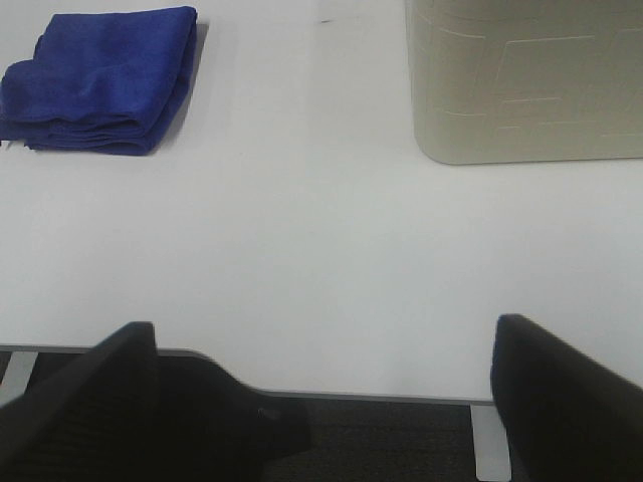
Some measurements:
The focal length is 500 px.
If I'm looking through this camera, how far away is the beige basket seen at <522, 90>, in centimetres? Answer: About 30 centimetres
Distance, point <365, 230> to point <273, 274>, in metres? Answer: About 0.07 metres
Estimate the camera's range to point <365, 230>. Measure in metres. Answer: About 0.36 metres
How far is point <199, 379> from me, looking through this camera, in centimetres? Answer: About 34 centimetres
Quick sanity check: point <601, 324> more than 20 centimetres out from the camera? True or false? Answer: True
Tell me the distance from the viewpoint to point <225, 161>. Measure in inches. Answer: About 16 inches
